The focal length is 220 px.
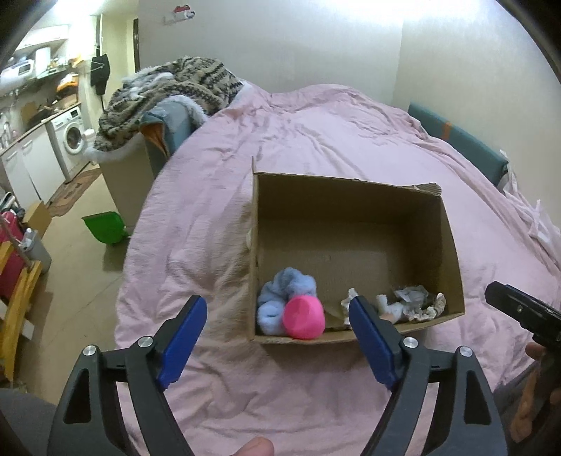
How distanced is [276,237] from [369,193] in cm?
15.2

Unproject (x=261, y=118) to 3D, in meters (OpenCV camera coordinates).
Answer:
(-0.078, -0.567, 0.902)

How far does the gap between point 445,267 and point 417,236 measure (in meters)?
0.087

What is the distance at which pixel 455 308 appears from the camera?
0.216 m

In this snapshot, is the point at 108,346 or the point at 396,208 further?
the point at 108,346

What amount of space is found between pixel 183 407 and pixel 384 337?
25.0 centimetres

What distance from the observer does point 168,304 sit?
285 mm

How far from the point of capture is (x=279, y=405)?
7.79 inches

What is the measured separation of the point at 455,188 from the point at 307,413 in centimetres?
87.2

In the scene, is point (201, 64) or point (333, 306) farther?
point (201, 64)

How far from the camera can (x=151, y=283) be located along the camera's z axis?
0.987ft

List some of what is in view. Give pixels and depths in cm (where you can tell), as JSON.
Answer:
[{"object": "patterned blanket", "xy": [168, 91], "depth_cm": 47.9}, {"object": "open cardboard box", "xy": [350, 210], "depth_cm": 31.5}, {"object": "washing machine", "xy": [71, 135]}, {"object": "green dustpan", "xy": [105, 228], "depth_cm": 85.3}, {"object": "teal cushion", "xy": [455, 137]}, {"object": "pink bedspread", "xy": [217, 196], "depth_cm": 44.5}]

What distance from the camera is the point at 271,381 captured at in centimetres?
21.7

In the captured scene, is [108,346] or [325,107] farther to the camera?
[325,107]

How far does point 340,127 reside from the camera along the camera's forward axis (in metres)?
0.978

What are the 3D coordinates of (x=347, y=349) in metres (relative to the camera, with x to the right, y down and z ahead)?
(0.092, 0.147, 0.249)

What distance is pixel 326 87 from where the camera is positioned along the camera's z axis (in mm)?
1221

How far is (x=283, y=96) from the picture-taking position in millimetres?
1267
